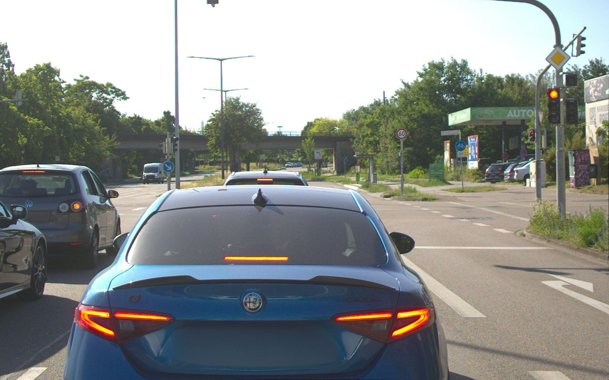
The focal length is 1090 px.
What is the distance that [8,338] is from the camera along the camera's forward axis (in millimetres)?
9767

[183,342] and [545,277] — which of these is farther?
[545,277]

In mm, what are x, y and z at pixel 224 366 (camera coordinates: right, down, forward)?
(-331, 760, 4593)

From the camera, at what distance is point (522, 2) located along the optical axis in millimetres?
24571

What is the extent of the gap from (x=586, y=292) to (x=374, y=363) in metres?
9.91

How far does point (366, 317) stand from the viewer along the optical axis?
4585mm

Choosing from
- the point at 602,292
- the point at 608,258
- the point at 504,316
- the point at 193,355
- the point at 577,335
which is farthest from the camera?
the point at 608,258

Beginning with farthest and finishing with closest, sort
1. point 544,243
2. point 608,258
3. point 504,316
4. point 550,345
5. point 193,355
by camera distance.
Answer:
point 544,243, point 608,258, point 504,316, point 550,345, point 193,355

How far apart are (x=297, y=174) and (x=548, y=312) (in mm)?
5180

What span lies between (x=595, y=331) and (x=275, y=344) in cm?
673

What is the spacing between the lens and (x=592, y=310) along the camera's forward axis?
12.1 metres

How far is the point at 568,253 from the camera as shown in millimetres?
19977

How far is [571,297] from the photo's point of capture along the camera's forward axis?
13.4 m

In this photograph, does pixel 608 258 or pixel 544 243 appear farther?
pixel 544 243

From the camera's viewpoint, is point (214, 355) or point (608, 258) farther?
point (608, 258)

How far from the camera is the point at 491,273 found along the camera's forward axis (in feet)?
53.3

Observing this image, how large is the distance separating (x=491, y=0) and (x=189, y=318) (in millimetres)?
21184

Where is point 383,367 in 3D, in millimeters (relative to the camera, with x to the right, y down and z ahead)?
(345, 766, 4608)

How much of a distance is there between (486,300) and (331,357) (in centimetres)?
851

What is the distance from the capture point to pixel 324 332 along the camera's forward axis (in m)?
4.58

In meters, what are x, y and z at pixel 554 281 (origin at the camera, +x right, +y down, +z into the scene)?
(3.54, 1.33, 15.28)

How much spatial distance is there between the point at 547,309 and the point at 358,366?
8027mm

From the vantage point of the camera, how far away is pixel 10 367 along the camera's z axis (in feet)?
27.0
